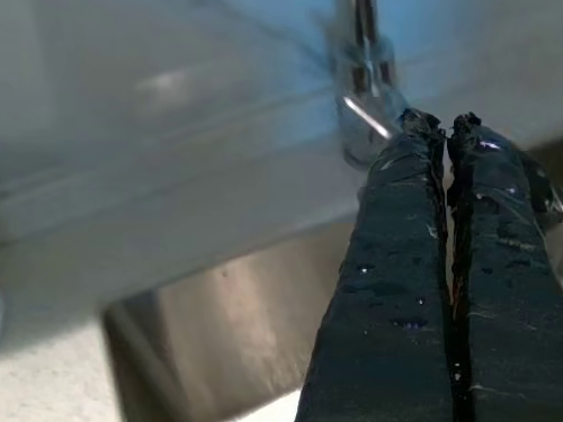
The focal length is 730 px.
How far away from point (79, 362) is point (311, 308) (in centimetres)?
20.6

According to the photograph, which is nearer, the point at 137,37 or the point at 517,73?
the point at 137,37

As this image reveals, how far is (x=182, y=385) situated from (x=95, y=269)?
140 millimetres

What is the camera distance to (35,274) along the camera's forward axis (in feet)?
1.948

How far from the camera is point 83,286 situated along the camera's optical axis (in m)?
0.579

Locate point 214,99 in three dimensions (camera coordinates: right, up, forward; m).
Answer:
(-0.051, 0.090, 0.606)

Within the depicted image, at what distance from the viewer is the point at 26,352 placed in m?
0.541

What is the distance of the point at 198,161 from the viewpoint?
630 mm

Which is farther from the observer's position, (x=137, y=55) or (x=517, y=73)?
(x=517, y=73)

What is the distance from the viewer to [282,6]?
572 millimetres

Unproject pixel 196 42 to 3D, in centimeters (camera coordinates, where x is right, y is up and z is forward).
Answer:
(-6.2, 12.8, 57.0)

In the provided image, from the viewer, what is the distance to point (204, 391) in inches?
26.48

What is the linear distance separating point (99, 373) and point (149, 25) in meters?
0.250

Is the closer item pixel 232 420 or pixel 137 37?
pixel 137 37

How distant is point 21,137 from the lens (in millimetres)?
577

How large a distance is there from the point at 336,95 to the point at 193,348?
245mm

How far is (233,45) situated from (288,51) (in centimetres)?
4.7

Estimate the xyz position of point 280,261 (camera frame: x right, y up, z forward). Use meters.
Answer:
(0.003, -0.041, 0.604)

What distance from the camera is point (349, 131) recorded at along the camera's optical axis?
1.946 ft

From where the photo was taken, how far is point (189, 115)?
607mm

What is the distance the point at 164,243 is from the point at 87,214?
7.6 centimetres
